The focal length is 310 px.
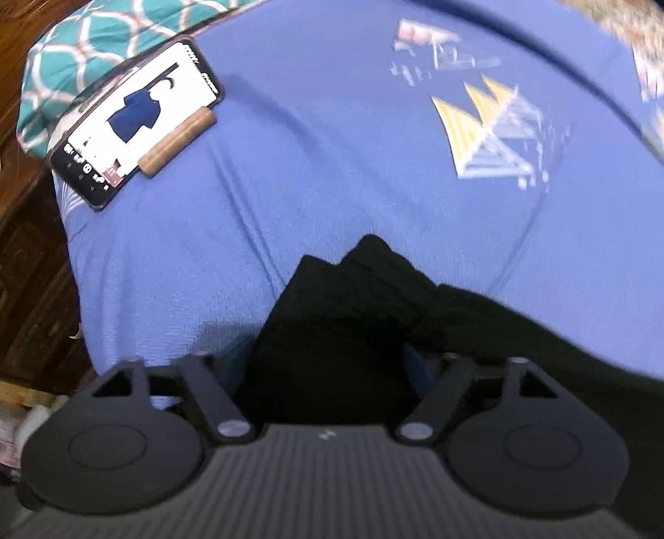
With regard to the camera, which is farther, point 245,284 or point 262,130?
point 262,130

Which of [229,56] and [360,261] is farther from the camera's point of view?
[229,56]

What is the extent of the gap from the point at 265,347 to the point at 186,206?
145 millimetres

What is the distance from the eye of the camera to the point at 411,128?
0.768 ft

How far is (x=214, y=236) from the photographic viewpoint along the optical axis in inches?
8.29

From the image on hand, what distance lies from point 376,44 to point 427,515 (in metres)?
0.416

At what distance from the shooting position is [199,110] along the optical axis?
0.267 meters

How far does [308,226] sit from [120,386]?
16.0cm

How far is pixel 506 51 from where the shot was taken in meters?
0.285

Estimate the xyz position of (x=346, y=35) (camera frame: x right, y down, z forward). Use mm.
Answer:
(25, -305, 320)

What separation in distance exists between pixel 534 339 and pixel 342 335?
102mm

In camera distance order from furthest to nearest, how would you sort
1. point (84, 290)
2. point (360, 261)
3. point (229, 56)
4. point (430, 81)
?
1. point (229, 56)
2. point (430, 81)
3. point (84, 290)
4. point (360, 261)

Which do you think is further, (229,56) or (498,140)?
(229,56)

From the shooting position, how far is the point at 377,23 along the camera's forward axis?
33.4 cm

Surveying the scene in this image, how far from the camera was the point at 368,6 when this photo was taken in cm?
36.4

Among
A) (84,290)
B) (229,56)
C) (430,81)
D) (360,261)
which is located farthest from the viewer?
(229,56)

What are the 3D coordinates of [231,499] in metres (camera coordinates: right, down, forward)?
(-0.016, 0.038, 0.038)

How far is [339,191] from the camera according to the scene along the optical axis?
21.6cm

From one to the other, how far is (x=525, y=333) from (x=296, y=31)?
0.441 m

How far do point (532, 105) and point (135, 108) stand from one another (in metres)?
0.400

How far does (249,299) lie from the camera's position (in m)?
0.189

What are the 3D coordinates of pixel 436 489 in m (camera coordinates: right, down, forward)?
(0.018, 0.038, 0.040)

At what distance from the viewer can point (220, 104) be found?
0.283 m
